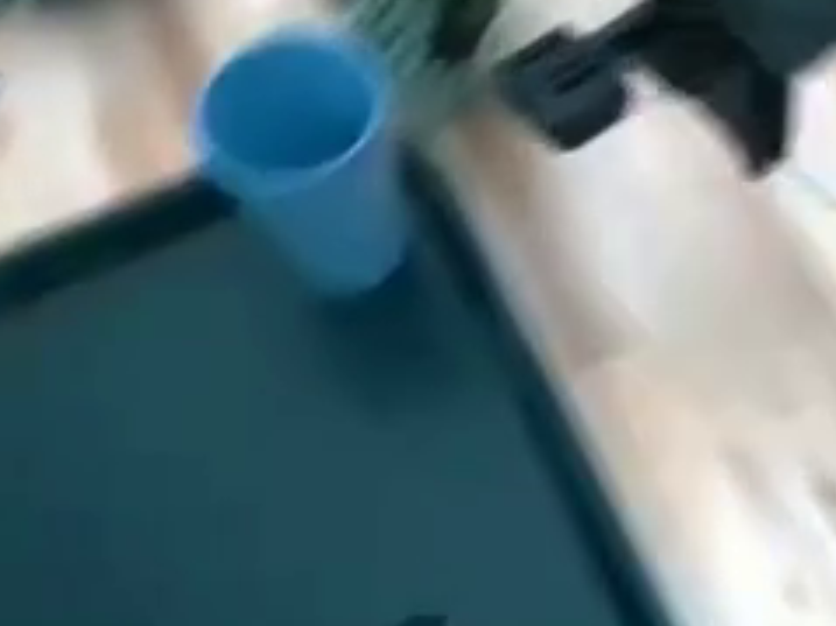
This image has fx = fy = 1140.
which direction does the blue cup need to be dragged to reach the tray seen at (145, 470), right or left? Answer in JSON. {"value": "left"}
Is the blue cup skinnier than 4.7 cm? Answer in JSON. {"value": false}
If someone slid the tray seen at (145, 470) over to the blue cup, would it travel up or down in the frame? Answer in JSON. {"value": "up"}
